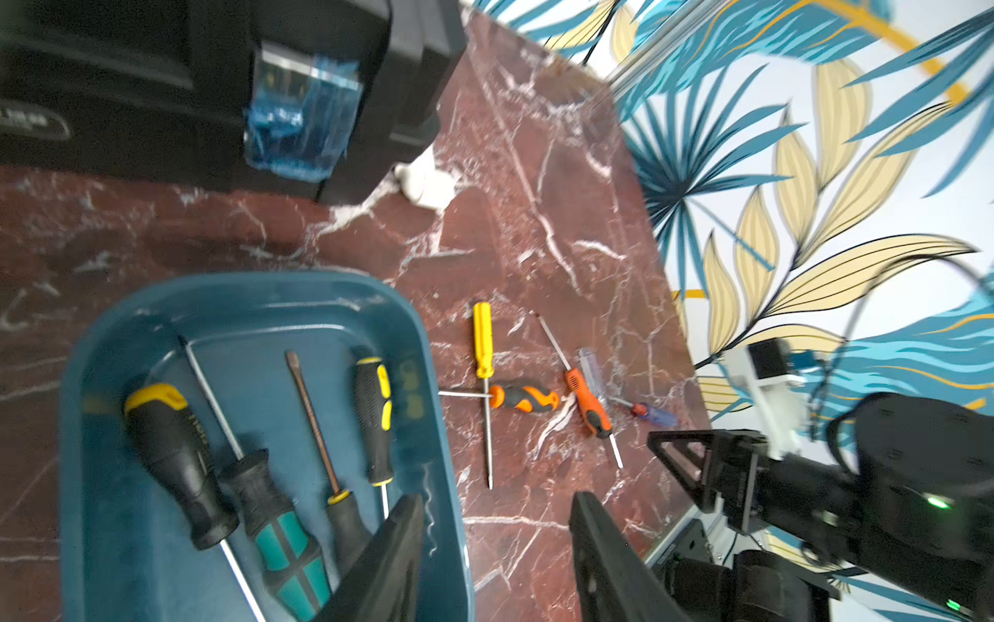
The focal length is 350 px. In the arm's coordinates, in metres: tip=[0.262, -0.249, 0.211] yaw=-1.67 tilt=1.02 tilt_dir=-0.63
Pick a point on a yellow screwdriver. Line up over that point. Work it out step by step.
Yellow screwdriver: pixel (481, 309)
Where the gripper would land: (317, 472)
Offset right in the image: about 0.124 m
Offset up in the image: about 0.132 m
Image right, in the arm's axes = (cos(yaw), sin(yaw)) = (cos(-1.67), sin(-1.67)) = (-0.099, -0.995)
Image up, in the arm's axes = (-sin(yaw), cos(yaw)) = (0.995, -0.099)
Move = offset right * image right + offset up * image up = 0.124 * (-0.099, -0.995) + 0.132 * (0.995, -0.099) = (0.119, -0.136) m
Goal = tip + move = (0.262, -0.249) + (0.119, -0.136) = (0.381, -0.385) m
Distance to move = sqrt(0.119^2 + (-0.136)^2) = 0.181 m
Lined up to begin with (within 0.02 m)? 0.181 >= 0.02, so no
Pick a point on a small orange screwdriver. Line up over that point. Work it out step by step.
Small orange screwdriver: pixel (529, 398)
Where the gripper would land: (317, 472)
Offset right in the image: about 0.178 m
Offset up in the image: about 0.056 m
Image right, in the arm's axes = (cos(yaw), sin(yaw)) = (cos(-1.67), sin(-1.67)) = (-0.099, -0.995)
Image up, in the arm's axes = (-sin(yaw), cos(yaw)) = (0.995, -0.099)
Move = offset right * image right + offset up * image up = 0.178 * (-0.099, -0.995) + 0.056 * (0.995, -0.099) = (0.038, -0.183) m
Goal = tip + move = (0.262, -0.249) + (0.038, -0.183) = (0.300, -0.432) m
Distance to move = sqrt(0.038^2 + (-0.183)^2) = 0.187 m
Lined up to begin with (within 0.02 m)? 0.187 >= 0.02, so no
